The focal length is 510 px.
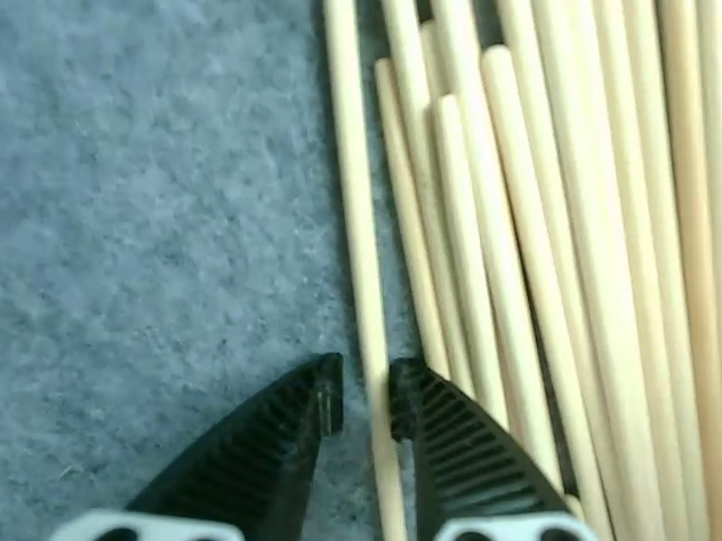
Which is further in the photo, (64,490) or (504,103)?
(64,490)

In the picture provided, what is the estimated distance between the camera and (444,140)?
9.6cm

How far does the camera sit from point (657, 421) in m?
0.11

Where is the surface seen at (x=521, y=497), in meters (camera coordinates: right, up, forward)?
(0.026, -0.036, 0.082)

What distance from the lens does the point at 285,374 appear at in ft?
0.37

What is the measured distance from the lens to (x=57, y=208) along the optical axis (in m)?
0.11

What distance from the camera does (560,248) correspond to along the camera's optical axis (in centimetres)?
10.4

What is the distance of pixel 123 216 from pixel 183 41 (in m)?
0.04

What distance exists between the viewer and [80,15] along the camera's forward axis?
9.7 cm

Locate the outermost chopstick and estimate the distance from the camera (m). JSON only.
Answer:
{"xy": [353, 203], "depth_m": 0.102}

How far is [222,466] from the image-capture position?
3.49 inches

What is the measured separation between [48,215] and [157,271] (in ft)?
0.08

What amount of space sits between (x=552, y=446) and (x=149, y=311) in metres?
0.09

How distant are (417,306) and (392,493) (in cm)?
4.6

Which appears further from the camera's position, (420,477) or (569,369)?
(569,369)

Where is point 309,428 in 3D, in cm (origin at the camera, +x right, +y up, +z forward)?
(-1.0, -3.0, 9.9)

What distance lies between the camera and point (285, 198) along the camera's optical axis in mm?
105
